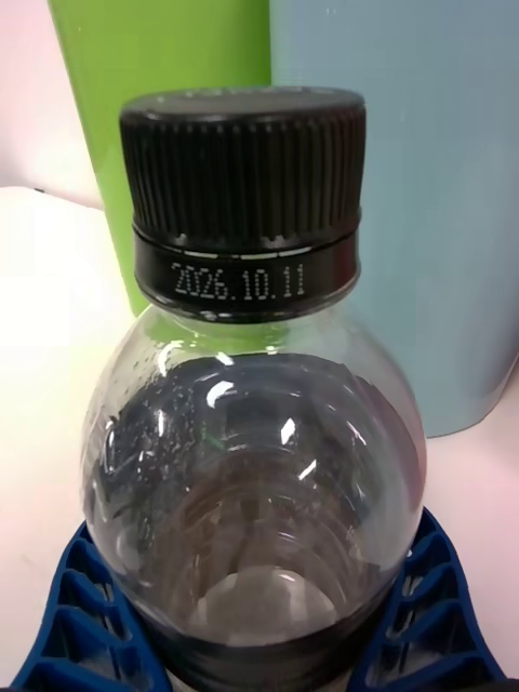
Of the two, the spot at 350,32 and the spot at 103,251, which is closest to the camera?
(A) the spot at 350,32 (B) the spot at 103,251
A
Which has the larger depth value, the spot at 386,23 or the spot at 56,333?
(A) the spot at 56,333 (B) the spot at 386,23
A
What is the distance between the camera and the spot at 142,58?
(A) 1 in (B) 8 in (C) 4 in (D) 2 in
B
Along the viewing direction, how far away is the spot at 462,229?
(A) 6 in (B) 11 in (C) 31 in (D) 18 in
A
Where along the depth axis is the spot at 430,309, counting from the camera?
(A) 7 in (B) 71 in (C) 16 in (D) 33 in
A
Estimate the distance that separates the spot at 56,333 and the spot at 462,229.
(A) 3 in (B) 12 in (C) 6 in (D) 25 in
B
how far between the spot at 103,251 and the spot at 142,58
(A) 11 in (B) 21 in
A
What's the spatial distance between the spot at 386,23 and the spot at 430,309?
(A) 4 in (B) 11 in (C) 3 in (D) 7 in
A
